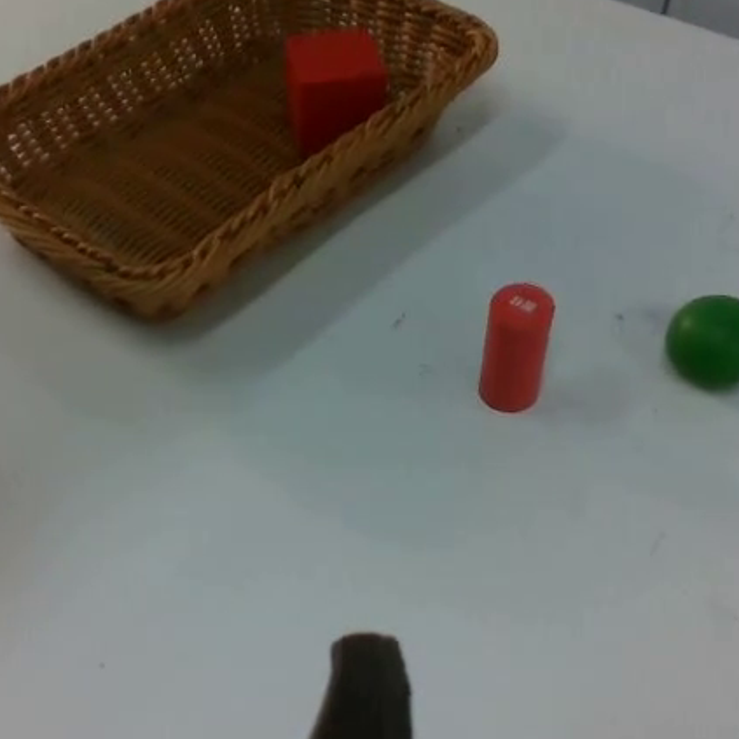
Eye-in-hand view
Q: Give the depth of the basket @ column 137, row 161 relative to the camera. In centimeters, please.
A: about 63.9 centimeters
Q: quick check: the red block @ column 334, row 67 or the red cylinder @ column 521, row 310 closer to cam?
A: the red cylinder
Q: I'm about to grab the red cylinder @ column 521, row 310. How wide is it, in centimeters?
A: about 2.7 centimeters
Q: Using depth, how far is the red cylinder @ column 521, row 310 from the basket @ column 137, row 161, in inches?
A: about 10.9 inches
